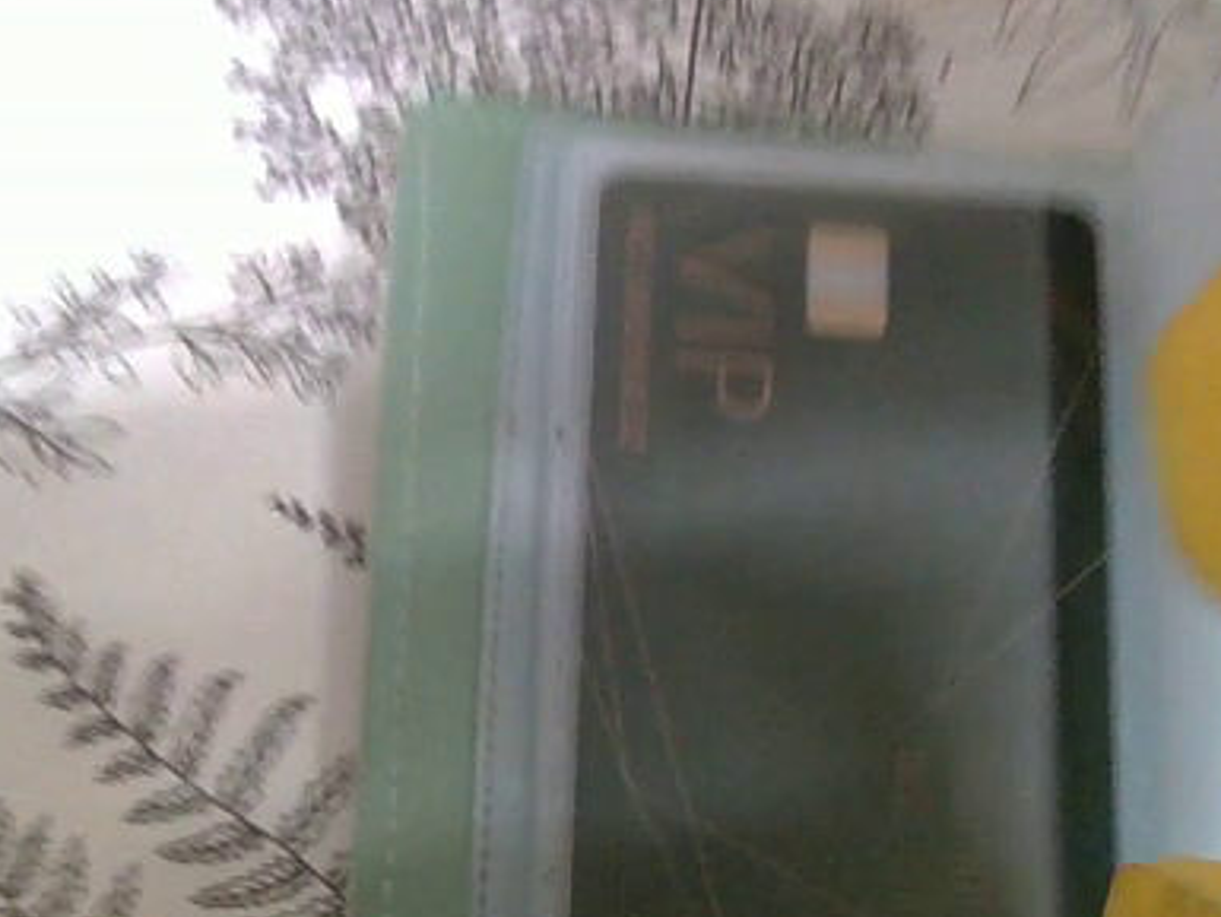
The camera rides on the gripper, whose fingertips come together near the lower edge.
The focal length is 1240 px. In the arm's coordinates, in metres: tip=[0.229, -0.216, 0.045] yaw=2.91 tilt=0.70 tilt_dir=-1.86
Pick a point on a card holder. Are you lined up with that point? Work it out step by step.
Card holder: at (439, 652)
Where the gripper would land if lowered straight down: (569, 881)
Gap right in the image ≈ -0.012 m
Gap up in the image ≈ 0.022 m
Image right, in the arm's axes = (cos(yaw), sin(yaw)) = (cos(2.91), sin(2.91)) = (-0.973, 0.230)
Image up, in the arm's axes = (-sin(yaw), cos(yaw)) = (-0.230, -0.973)
Move = gap right * image right + gap up * image up = -0.012 * (-0.973, 0.230) + 0.022 * (-0.230, -0.973) = (0.007, -0.024) m
Goal = tip + move = (0.229, -0.216) + (0.007, -0.024) = (0.236, -0.240) m
Distance to move = sqrt(0.007^2 + (-0.024)^2) = 0.025 m
Lined up (within 0.02 m)? 0.025 >= 0.02, so no
